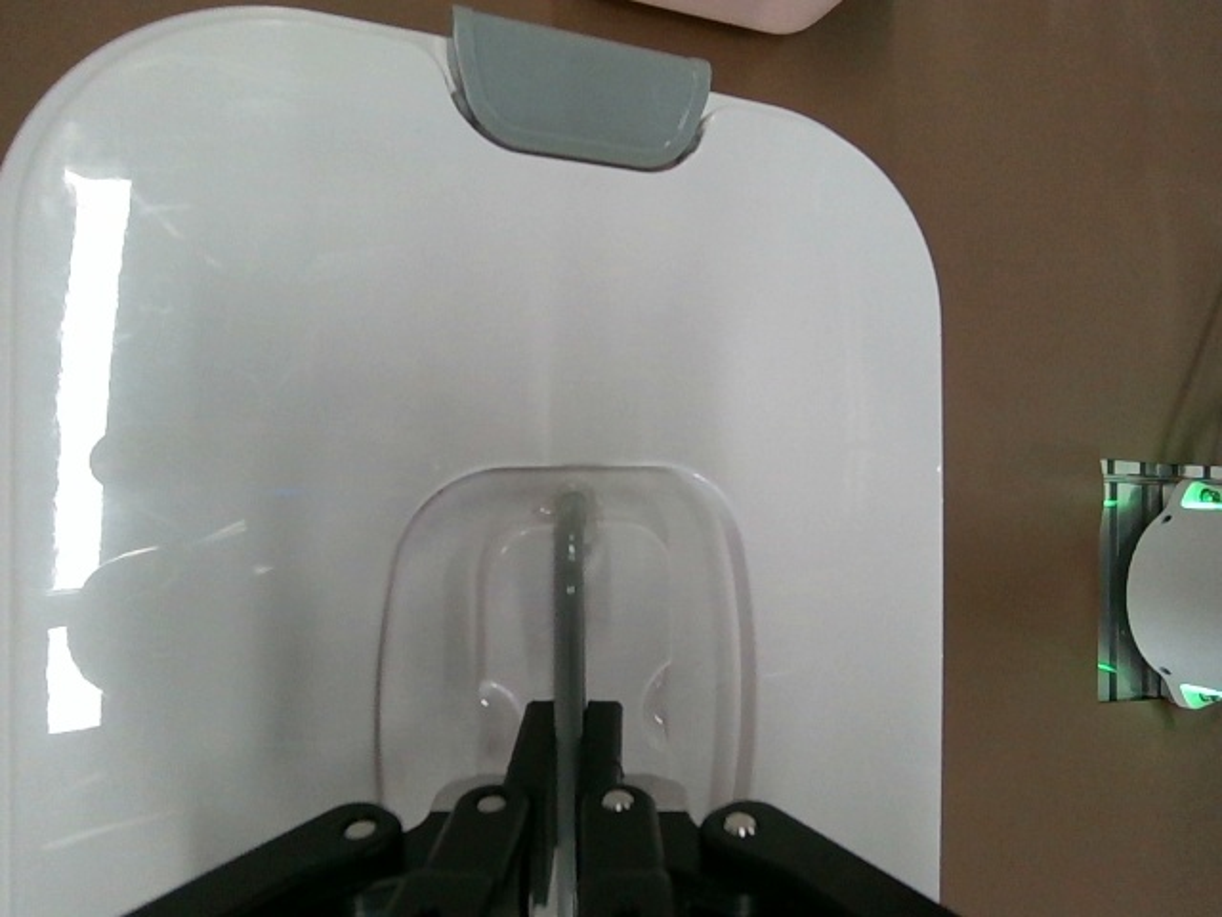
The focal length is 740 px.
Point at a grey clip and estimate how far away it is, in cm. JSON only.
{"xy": [581, 92], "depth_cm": 18.8}
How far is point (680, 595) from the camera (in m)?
0.20
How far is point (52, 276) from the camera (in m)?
0.15
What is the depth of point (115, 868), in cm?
14.4
